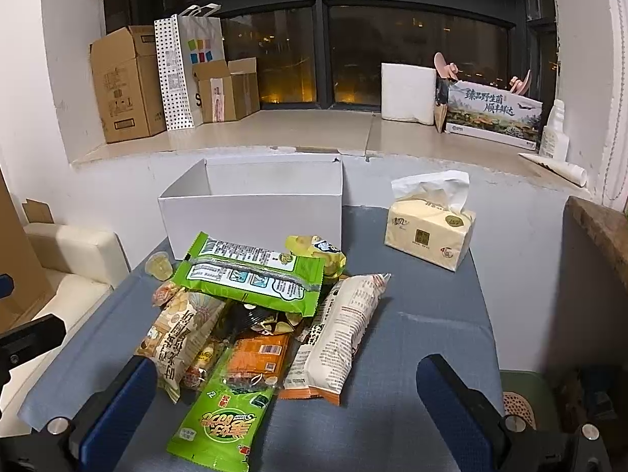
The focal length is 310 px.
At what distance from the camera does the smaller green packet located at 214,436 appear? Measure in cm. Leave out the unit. 24.8
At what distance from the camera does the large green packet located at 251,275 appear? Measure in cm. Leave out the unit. 32.0
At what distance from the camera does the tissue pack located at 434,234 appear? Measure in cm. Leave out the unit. 43.7
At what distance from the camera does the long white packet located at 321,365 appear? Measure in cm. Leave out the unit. 27.7
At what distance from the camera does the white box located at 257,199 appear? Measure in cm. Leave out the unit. 43.4
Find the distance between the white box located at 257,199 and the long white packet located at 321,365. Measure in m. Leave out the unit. 0.253
